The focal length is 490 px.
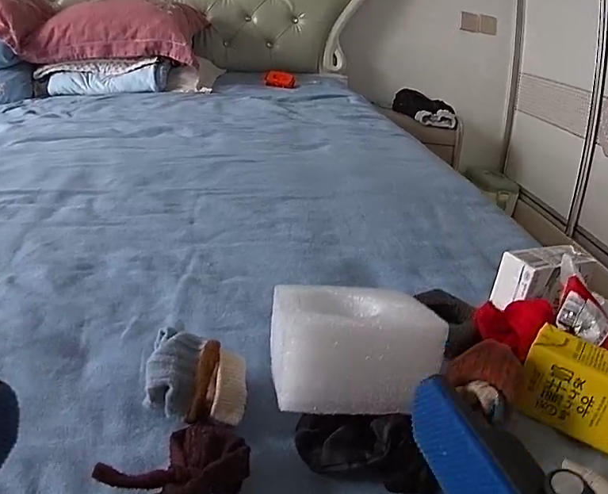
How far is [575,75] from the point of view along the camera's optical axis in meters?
1.68

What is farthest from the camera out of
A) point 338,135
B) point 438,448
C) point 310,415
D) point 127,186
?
point 338,135

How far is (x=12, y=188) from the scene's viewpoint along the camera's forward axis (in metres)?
0.59

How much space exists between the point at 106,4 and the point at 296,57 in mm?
794

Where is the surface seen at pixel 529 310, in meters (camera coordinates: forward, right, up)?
(0.329, 0.167, -0.045)

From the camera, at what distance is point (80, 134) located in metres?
0.89

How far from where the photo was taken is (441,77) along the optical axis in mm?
2132

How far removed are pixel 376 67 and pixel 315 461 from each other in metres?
2.09

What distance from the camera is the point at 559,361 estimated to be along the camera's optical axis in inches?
10.27

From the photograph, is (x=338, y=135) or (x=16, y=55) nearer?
(x=338, y=135)

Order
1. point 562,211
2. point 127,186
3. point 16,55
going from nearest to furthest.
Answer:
point 127,186 < point 16,55 < point 562,211

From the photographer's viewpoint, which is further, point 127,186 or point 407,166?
point 407,166

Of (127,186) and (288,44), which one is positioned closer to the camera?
(127,186)

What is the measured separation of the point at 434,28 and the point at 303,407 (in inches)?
86.01

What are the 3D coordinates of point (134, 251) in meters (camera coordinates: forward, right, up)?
(0.449, -0.162, -0.005)

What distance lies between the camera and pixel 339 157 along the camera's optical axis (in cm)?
82.9

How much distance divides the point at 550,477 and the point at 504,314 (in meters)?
0.28

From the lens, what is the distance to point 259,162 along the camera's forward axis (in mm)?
755

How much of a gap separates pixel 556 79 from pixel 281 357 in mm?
2083

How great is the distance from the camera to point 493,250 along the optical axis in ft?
1.77

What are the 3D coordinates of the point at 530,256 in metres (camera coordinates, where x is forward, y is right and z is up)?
(0.388, 0.197, -0.008)

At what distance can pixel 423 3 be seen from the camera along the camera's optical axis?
6.493 feet

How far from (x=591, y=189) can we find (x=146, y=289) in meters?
1.82
